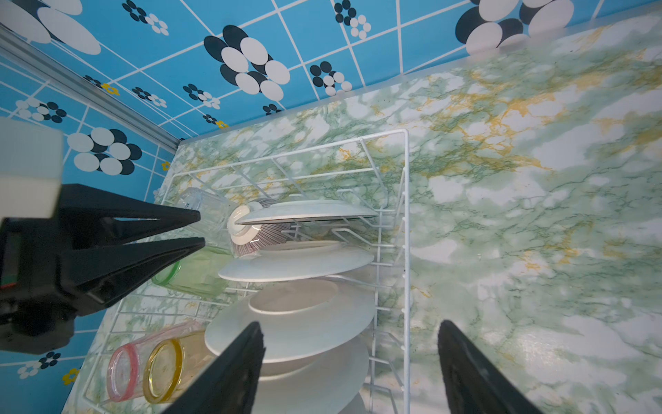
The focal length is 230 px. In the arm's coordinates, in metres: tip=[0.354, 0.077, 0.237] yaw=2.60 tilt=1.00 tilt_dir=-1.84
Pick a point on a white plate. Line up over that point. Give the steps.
White plate: pixel (311, 315)
Where the gripper would land: (419, 330)
Error right in the picture ≈ -0.084 m
Error up in the picture ≈ 0.012 m
Picture right, in the arm's axes = (cos(yaw), sin(yaw)) = (cos(2.60), sin(2.60)) = (-0.857, 0.516)
Picture up, in the arm's axes = (-sin(yaw), cos(yaw)) = (-0.516, -0.857)
Move = error right * picture right + error up * picture up = -0.084 * (-0.857, 0.516) + 0.012 * (-0.516, -0.857) = (0.066, -0.054) m
Target = tip + move = (0.354, 0.077) + (0.066, -0.054) = (0.420, 0.023) m
Length of the move = sqrt(0.066^2 + (-0.054)^2) = 0.085 m
Lined up before the move (within 0.02 m)? 0.085 >= 0.02, so no
